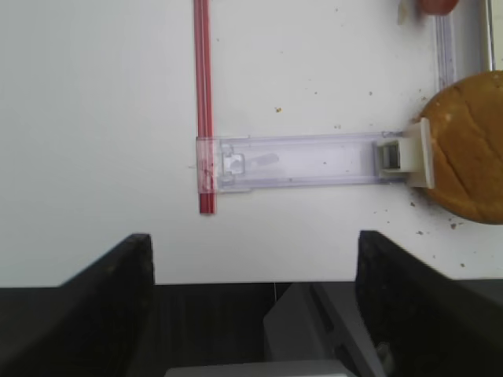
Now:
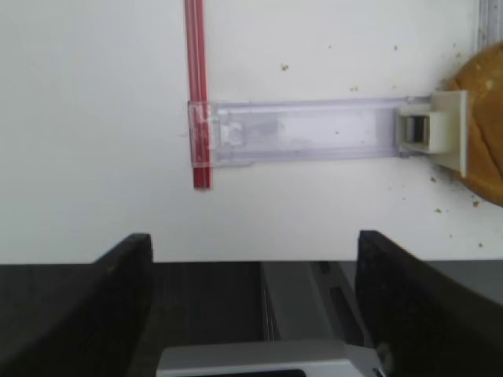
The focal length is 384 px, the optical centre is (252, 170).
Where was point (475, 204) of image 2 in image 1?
[452, 226]
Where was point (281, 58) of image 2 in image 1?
[276, 102]
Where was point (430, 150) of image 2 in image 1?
[401, 169]
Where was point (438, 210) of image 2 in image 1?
[420, 232]
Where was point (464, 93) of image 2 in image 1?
[423, 119]
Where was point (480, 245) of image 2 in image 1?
[462, 265]
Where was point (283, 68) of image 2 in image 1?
[277, 110]
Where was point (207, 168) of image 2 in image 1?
[211, 194]
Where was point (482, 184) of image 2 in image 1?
[451, 201]
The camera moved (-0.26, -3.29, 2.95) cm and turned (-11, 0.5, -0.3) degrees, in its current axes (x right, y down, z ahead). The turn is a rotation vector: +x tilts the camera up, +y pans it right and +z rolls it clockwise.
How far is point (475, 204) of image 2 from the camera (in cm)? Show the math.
In image 1: (452, 226)
Lens distortion: small
With the camera's turn undone = (452, 226) rotated by (11, -0.5, 0.3) degrees = (446, 153)
Shift in y = 153 - 204 = -51 px
Pixels from centre = 153 - 170 = -17 px
Depth = (focal length * move down - pixels from centre * move ahead) / shift = (384 * (-3.29) - (-17) * 2.95) / (-51) = (-1263.36 - (-50.15)) / (-51) = -1213.21 / (-51) = 23.8 cm
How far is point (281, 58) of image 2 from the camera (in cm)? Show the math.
In image 1: (276, 102)
Lens distortion: small
With the camera's turn undone = (276, 102) rotated by (11, -0.5, 0.3) degrees = (274, 22)
Shift in y = 22 - 58 = -36 px
Pixels from centre = 22 - 170 = -148 px
Depth = (focal length * move down - pixels from centre * move ahead) / shift = (384 * (-3.29) - (-148) * 2.95) / (-36) = (-1263.36 - (-436.6)) / (-36) = -826.76 / (-36) = 23.0 cm
